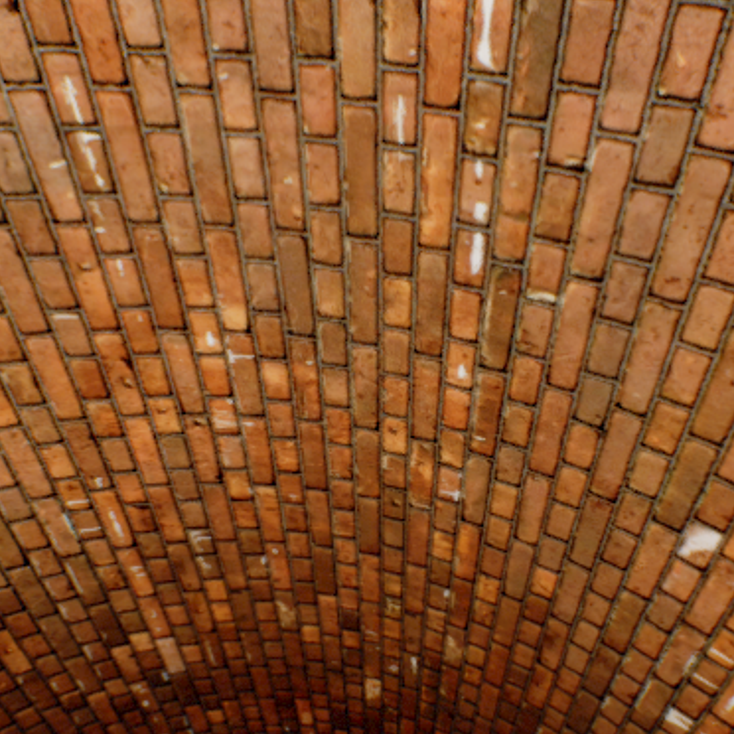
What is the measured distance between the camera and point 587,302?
1.48 metres

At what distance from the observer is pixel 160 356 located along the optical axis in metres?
1.94

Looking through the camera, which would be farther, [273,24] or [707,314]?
[273,24]

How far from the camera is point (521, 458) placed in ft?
5.95

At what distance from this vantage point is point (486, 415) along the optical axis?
1.79m

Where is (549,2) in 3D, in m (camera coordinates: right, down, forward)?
(0.34, -0.66, 1.23)

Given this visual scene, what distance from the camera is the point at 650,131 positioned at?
1.24 m

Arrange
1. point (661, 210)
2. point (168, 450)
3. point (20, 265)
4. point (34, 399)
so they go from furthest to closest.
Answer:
point (168, 450)
point (34, 399)
point (20, 265)
point (661, 210)

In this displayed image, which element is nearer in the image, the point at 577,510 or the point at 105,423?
the point at 577,510

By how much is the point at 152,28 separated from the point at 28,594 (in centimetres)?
204

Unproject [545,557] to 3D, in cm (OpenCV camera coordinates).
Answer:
(59, 63, 197)

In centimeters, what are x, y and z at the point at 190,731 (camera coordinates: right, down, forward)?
(-94, 196, 326)

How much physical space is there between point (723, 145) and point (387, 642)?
7.45 ft

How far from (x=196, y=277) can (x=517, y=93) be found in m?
0.95

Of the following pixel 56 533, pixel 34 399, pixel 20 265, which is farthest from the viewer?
pixel 56 533

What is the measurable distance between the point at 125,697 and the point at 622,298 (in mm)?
2901

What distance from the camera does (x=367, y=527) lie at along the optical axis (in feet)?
7.41

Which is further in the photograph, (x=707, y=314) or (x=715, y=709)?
(x=715, y=709)

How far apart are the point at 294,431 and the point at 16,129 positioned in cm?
105

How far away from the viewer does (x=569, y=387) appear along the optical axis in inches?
63.5

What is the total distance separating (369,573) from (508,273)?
54.9 inches

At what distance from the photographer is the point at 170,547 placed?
7.98ft

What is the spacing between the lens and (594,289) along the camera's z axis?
1.45m
